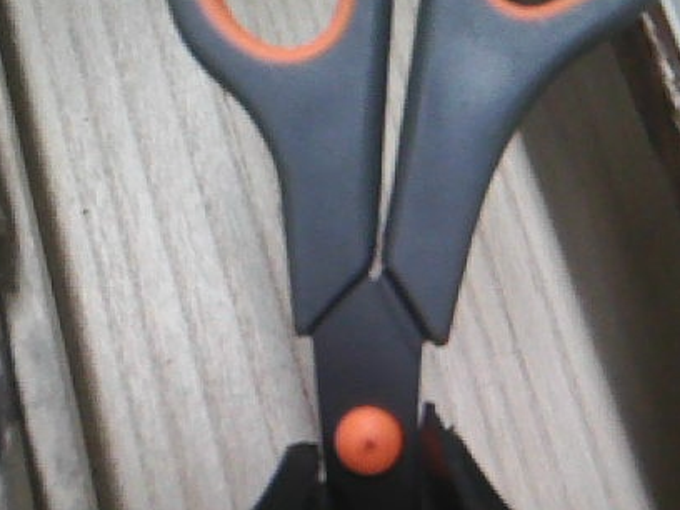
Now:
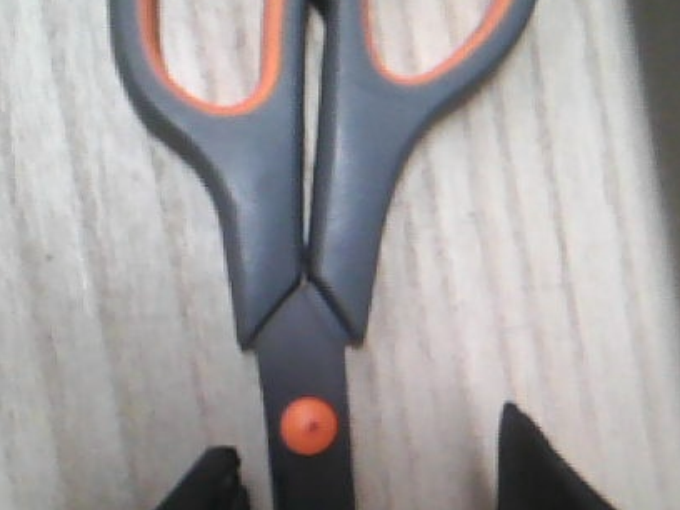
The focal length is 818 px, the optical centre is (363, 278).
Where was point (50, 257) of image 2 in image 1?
[170, 361]
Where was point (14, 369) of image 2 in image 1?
[151, 438]
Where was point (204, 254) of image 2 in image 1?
[269, 351]
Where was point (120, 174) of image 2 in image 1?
[210, 303]
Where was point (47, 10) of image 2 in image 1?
[157, 204]
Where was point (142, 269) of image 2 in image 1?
[229, 364]
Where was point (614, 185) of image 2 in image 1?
[544, 281]
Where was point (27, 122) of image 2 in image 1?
[149, 275]
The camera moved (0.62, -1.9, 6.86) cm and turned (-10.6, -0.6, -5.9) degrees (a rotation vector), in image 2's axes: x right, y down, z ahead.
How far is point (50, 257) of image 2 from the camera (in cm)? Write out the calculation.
Match in image 1: (170, 361)
Lens distortion: small
Corrected for the turn = (170, 361) rotated by (10.6, 0.6, 5.9) degrees = (179, 190)
Parallax in x = 179 - 50 = 129 px
Pixels from centre = 179 - 363 = -184 px
Depth = (focal length · move right - pixels from centre · move ahead) / parallax = (818 · 0.62 - (-184) · 6.86) / 129 = (507.16 - (-1262.24)) / 129 = 1769.4 / 129 = 13.7 cm
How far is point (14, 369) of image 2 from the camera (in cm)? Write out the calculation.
Match in image 1: (151, 438)
Lens distortion: small
Corrected for the turn = (151, 438) rotated by (10.6, 0.6, 5.9) degrees = (156, 263)
Parallax in x = 156 - 14 = 142 px
Pixels from centre = 156 - 363 = -207 px
Depth = (focal length · move right - pixels from centre · move ahead) / parallax = (818 · 0.62 - (-207) · 6.86) / 142 = (507.16 - (-1420.02)) / 142 = 1927.18 / 142 = 13.6 cm
